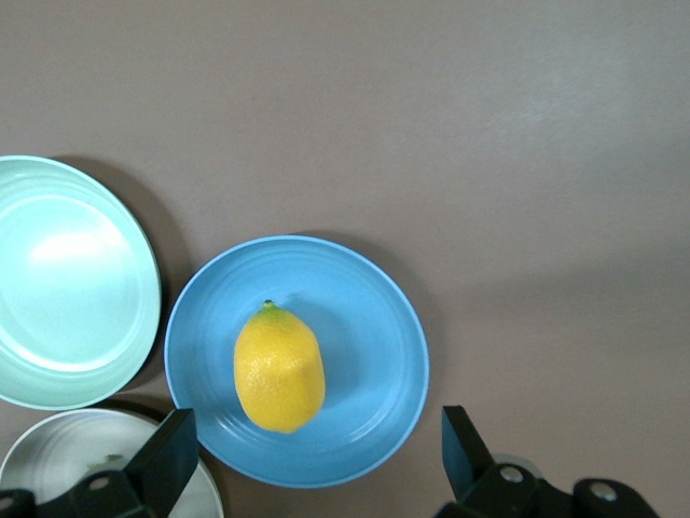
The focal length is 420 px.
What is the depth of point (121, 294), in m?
0.317
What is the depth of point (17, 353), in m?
0.329
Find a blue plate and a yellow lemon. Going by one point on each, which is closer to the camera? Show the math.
Blue plate: at (367, 324), depth: about 31.0 cm
Yellow lemon: at (279, 370), depth: about 26.7 cm
Comparison: 26.7 < 31.0
Closer: yellow lemon
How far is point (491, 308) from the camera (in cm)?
31.1
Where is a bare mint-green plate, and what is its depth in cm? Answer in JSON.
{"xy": [65, 281], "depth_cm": 32.2}
